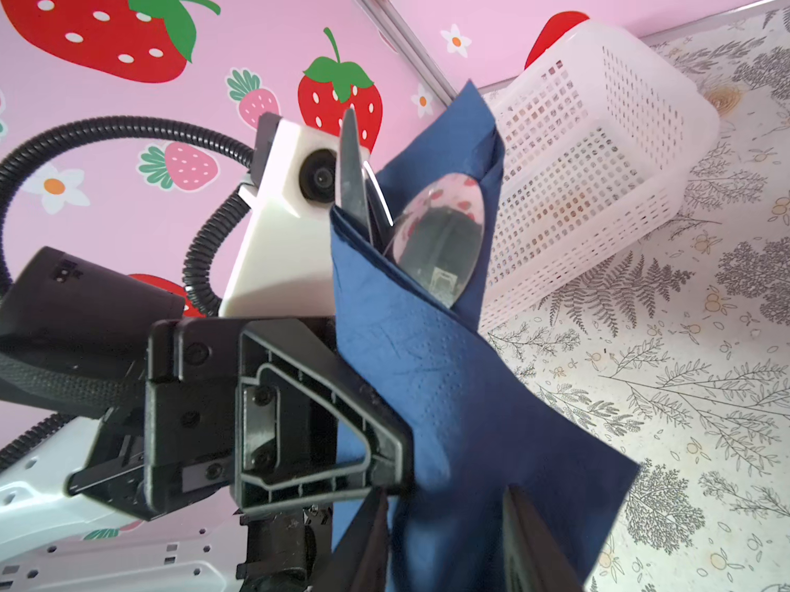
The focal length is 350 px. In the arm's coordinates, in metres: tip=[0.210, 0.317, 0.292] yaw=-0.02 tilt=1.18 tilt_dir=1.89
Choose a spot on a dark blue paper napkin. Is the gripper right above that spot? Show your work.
Dark blue paper napkin: at (466, 392)
Spot straight below the gripper: (442, 508)
Error right in the image ≈ 0.021 m
Error up in the image ≈ 0.020 m
Image right, in the arm's axes = (cos(yaw), sin(yaw)) = (cos(-0.02), sin(-0.02)) = (1.000, -0.020)
Image up, in the arm's axes = (-sin(yaw), cos(yaw)) = (0.020, 1.000)
Move = error right × image right + error up × image up = 0.021 × (1.000, -0.020) + 0.020 × (0.020, 1.000) = (0.021, 0.020) m
Target = tip + move = (0.210, 0.317) + (0.021, 0.020) = (0.231, 0.337) m
Length of the move = √(0.021² + 0.020²) = 0.029 m
Lined up (within 0.02 m)? 0.029 ≥ 0.02, so no
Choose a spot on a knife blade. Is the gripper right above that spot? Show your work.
Knife blade: at (353, 169)
Spot straight below the gripper: (442, 508)
Error right in the image ≈ 0.001 m
Error up in the image ≈ 0.086 m
Image right, in the arm's axes = (cos(yaw), sin(yaw)) = (cos(-0.02), sin(-0.02)) = (1.000, -0.020)
Image up, in the arm's axes = (-sin(yaw), cos(yaw)) = (0.020, 1.000)
Move = error right × image right + error up × image up = 0.001 × (1.000, -0.020) + 0.086 × (0.020, 1.000) = (0.003, 0.086) m
Target = tip + move = (0.210, 0.317) + (0.003, 0.086) = (0.213, 0.403) m
Length of the move = √(0.003² + 0.086²) = 0.086 m
Lined up (within 0.02 m)? 0.086 ≥ 0.02, so no
